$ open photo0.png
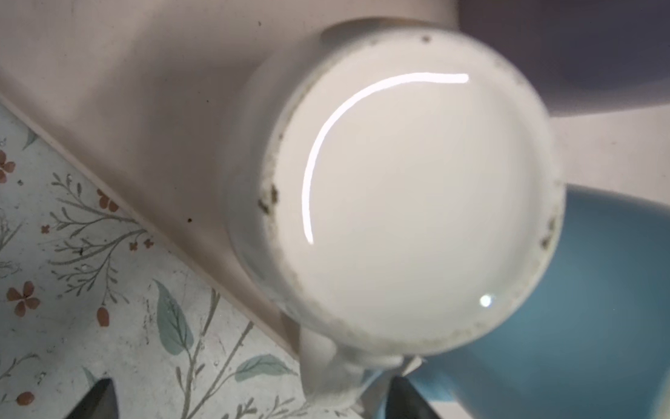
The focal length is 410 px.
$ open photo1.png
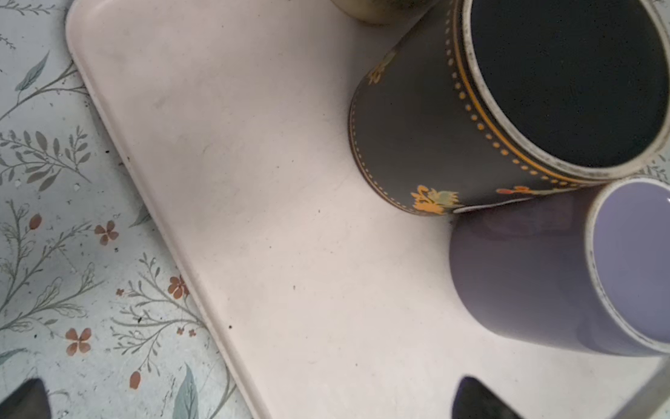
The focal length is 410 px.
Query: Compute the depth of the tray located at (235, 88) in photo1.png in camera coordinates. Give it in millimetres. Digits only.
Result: 245
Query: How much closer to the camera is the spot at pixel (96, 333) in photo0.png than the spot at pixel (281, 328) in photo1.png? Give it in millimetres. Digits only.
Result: 72
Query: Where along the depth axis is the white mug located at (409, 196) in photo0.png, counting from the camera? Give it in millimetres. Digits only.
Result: 74
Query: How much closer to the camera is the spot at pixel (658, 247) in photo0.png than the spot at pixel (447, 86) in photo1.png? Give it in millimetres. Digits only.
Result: 74
